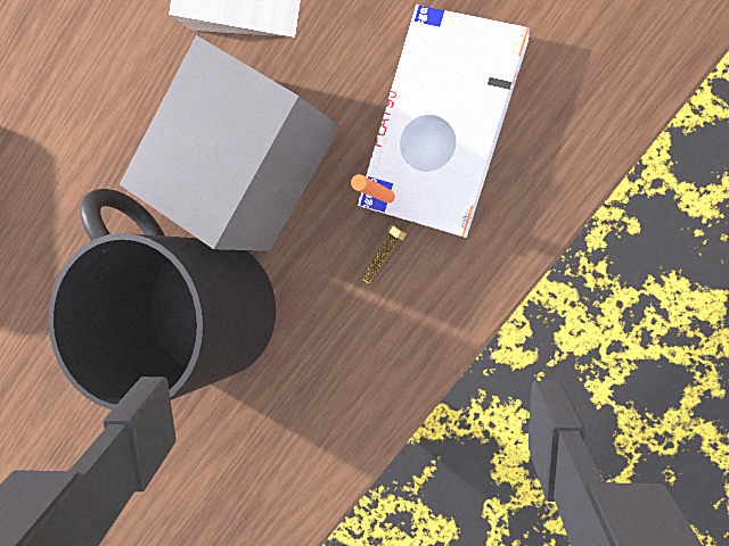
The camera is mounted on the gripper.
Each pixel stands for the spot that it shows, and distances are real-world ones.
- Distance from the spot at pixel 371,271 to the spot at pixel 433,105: 96 mm
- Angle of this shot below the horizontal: 75°
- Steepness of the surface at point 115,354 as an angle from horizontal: 90°
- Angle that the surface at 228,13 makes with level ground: 20°
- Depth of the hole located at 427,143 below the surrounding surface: 12 mm
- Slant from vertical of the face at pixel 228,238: 0°
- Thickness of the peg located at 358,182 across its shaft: 7 mm
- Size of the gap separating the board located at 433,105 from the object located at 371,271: 5 mm
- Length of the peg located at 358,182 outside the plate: 60 mm
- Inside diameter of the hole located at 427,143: 30 mm
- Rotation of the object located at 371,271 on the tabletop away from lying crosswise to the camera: 57°
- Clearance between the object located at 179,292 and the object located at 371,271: 57 mm
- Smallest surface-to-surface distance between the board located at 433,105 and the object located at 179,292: 73 mm
